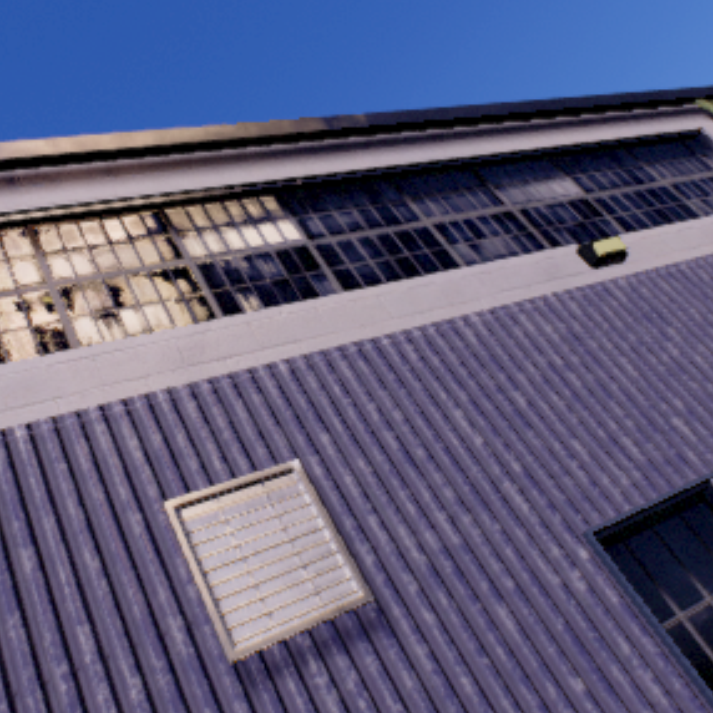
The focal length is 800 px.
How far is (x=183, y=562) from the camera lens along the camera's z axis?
4.95m

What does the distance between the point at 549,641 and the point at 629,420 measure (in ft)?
7.45

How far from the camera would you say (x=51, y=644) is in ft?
14.4

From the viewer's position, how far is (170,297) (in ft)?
20.9

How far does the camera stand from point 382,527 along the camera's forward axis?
221 inches

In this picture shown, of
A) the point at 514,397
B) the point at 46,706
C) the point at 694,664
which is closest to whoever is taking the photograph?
the point at 46,706

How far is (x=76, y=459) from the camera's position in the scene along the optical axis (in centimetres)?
507

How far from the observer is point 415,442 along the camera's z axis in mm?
6170

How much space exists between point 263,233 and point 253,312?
3.85 ft

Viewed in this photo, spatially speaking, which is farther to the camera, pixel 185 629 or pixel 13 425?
pixel 13 425

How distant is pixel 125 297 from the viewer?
20.4 ft

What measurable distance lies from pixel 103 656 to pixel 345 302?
339cm

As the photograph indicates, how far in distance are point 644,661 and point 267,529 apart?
2.52m

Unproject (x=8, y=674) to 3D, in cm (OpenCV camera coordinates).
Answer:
(-182, 162, 423)

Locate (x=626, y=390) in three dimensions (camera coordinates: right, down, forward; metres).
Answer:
(2.25, 0.22, 7.37)

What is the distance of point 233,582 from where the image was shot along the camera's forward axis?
4.97 meters

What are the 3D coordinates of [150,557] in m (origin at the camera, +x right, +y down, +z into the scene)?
(-1.25, 1.17, 4.89)

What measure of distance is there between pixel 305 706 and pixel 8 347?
303 cm

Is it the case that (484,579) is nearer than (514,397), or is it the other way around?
(484,579)

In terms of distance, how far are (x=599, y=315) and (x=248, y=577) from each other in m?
4.46

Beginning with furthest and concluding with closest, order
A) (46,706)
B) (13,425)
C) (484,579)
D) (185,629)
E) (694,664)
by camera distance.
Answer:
1. (694,664)
2. (484,579)
3. (13,425)
4. (185,629)
5. (46,706)

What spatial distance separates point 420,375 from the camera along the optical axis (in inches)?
261

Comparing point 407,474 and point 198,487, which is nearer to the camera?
point 198,487
